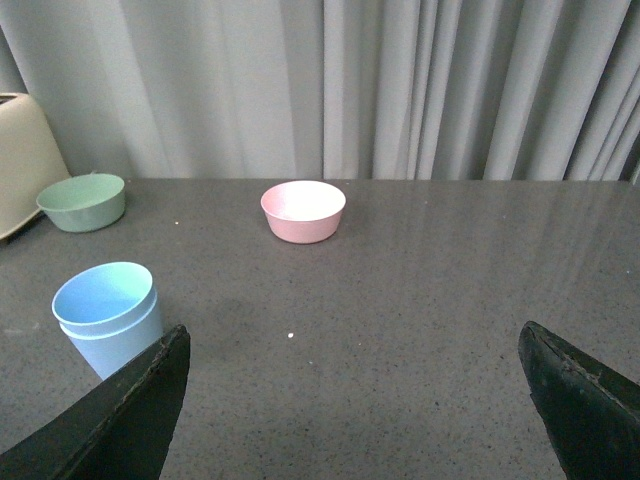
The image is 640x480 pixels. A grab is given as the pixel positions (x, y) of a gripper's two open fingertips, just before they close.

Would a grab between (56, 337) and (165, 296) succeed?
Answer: Yes

